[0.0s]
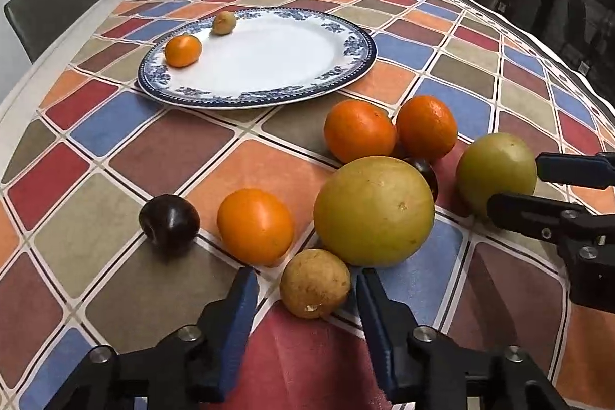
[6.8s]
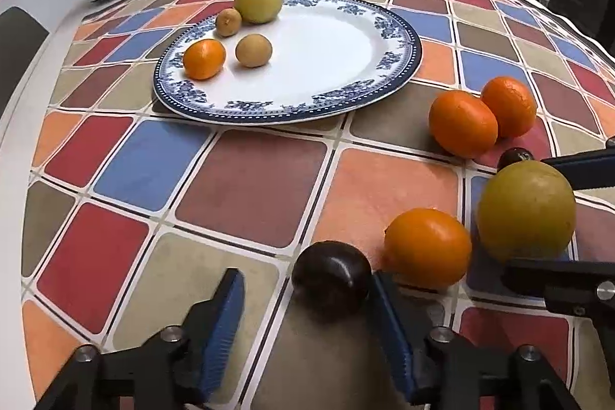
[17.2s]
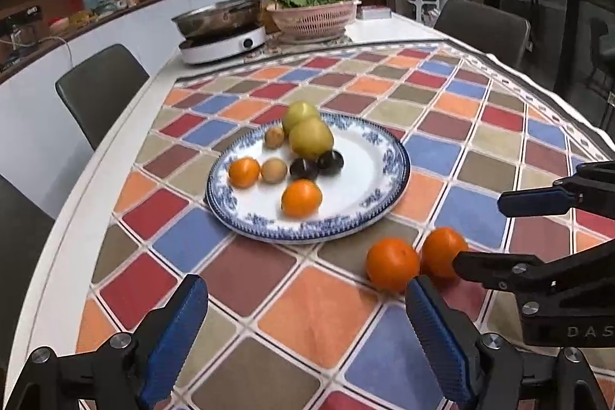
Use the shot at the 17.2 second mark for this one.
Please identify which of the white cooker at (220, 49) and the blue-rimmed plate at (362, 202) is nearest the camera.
the blue-rimmed plate

